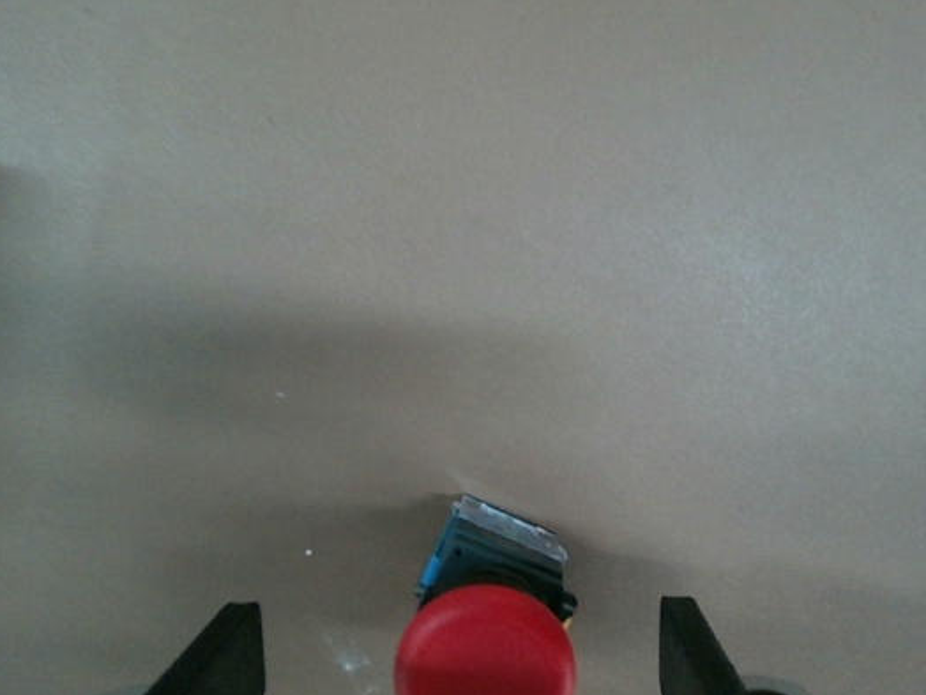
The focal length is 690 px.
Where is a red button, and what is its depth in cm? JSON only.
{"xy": [485, 660], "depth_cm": 15.5}
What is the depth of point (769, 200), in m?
0.21
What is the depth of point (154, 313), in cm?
21.1
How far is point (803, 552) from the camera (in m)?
0.22
